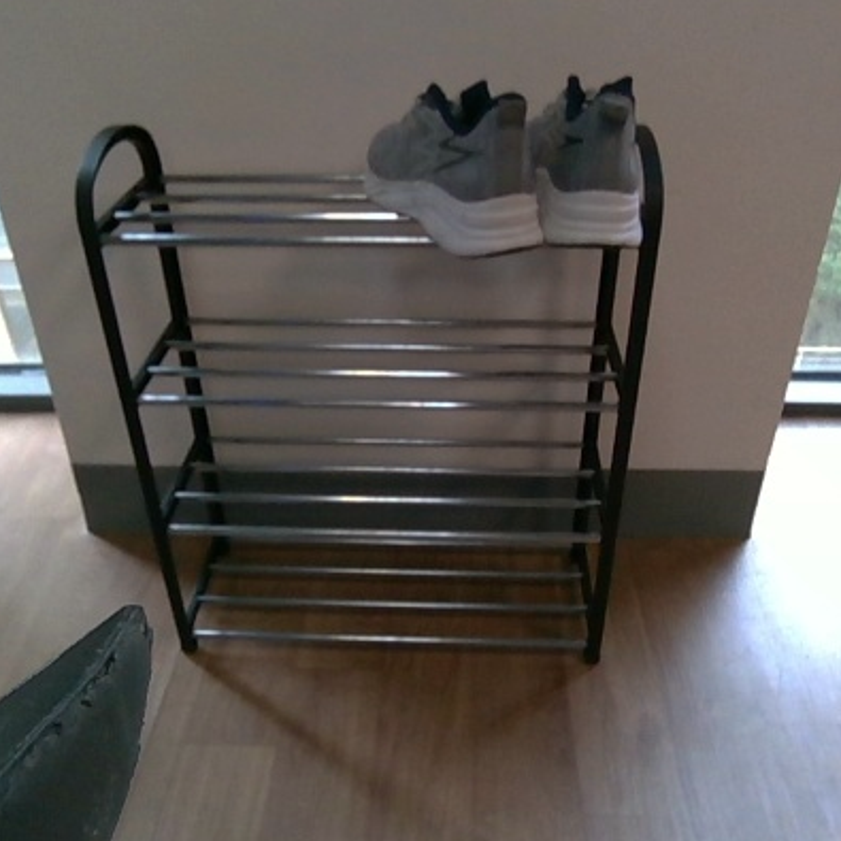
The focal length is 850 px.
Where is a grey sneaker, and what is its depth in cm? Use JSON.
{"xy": [450, 165], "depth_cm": 62.7}
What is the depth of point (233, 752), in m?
0.876
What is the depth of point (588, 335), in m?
1.021
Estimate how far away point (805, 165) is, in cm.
86.9
